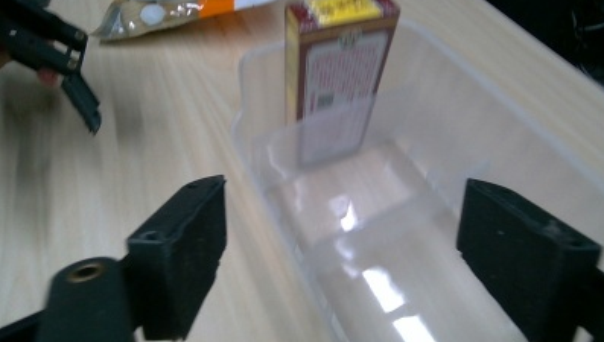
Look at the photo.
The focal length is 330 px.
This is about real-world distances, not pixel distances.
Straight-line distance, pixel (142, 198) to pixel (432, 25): 36.9 centimeters.
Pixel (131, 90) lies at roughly 31.2 centimeters from the camera.
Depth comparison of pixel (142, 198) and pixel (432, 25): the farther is pixel (432, 25).
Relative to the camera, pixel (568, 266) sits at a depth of 6.2 centimeters.
